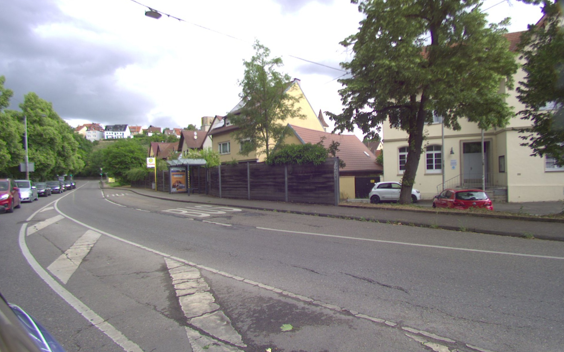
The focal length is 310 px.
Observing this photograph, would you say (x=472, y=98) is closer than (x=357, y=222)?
No

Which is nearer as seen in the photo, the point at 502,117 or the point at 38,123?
the point at 502,117

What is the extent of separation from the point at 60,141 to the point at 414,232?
5999 cm

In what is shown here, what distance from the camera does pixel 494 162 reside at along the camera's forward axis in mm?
21949

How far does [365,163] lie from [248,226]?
2632 cm

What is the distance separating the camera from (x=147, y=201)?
69.8ft

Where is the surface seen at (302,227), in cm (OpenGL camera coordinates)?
(61, -150, -931)

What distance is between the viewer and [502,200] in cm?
1980

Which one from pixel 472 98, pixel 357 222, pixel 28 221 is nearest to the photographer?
pixel 357 222

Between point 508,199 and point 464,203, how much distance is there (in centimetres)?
922

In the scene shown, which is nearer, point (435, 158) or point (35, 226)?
point (35, 226)

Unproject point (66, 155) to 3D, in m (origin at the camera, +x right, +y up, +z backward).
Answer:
(-41.30, 3.89, -59.48)

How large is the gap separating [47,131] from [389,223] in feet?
187

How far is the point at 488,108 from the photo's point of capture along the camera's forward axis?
41.8ft

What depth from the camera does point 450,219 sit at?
29.5ft

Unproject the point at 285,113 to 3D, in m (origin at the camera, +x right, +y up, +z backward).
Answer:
(0.20, 3.28, -16.69)

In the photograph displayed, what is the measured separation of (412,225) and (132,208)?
1496 centimetres

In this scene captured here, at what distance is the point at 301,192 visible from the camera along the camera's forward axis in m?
14.7

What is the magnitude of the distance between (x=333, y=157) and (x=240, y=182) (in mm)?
5630

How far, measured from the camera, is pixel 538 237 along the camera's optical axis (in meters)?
6.88

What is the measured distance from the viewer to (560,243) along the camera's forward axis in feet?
21.0

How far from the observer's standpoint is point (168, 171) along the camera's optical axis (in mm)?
30748

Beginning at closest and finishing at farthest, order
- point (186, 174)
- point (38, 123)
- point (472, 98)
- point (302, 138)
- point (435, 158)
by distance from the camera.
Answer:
point (472, 98)
point (435, 158)
point (186, 174)
point (302, 138)
point (38, 123)
